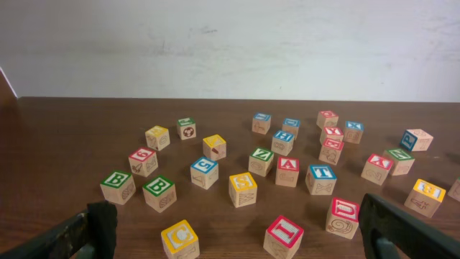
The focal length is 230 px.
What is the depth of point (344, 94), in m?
0.618
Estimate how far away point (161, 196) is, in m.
0.291
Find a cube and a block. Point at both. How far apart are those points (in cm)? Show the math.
Cube: at (117, 184), depth ~ 30.2 cm
Block: at (425, 198), depth ~ 29.6 cm
Difference in the image plane ~ 39.8 cm
Depth difference = 30.2 - 29.6 = 0.6 cm
Total distance = sqrt(difference in the image plane**2 + depth difference**2) = sqrt(39.8**2 + 0.6**2) = 39.8 cm
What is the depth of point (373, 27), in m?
0.536
